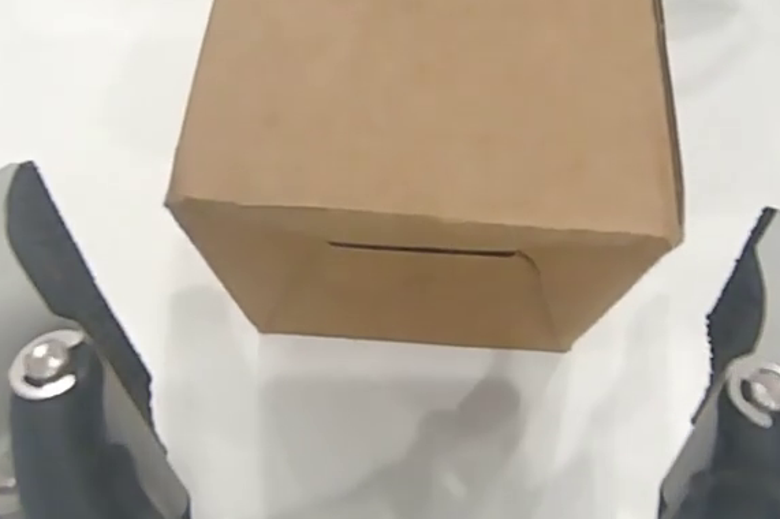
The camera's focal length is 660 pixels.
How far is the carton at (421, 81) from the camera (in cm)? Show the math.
Actual size ≈ 7.2 cm
Edge pixels: (196, 68), (672, 97)
Apparent size = sqrt((672 - 196)^2 + (97 - 68)^2) = 477 px
Depth = focal length * actual size / apparent size = 660 * 7.2 / 477 = 10.0 cm
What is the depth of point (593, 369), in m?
0.167
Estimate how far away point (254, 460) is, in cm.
15.4
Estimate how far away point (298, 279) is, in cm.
12.6
